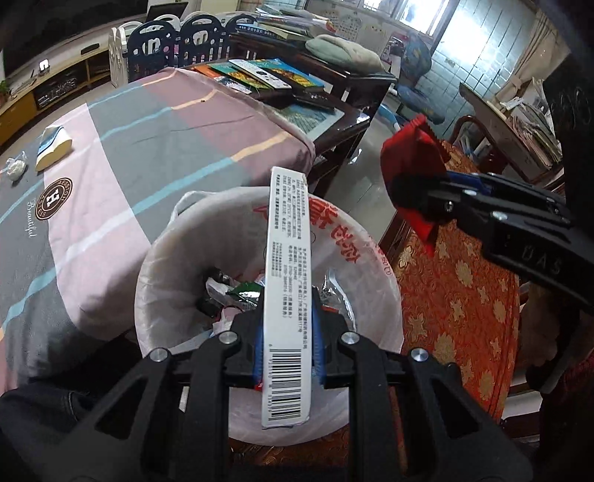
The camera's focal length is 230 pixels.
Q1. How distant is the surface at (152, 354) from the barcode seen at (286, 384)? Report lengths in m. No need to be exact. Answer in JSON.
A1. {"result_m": 0.05}

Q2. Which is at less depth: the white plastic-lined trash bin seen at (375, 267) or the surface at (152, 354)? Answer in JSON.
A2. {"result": "surface at (152, 354)"}

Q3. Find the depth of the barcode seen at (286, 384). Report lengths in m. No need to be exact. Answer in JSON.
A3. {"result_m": 0.08}

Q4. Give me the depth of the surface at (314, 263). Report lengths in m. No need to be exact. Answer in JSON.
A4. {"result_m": 0.32}

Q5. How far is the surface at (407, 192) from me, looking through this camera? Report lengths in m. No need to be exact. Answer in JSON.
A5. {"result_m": 0.11}

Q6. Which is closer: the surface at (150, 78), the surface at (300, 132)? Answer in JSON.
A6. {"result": "surface at (300, 132)"}

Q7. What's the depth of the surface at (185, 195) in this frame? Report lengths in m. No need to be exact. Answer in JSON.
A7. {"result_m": 0.24}

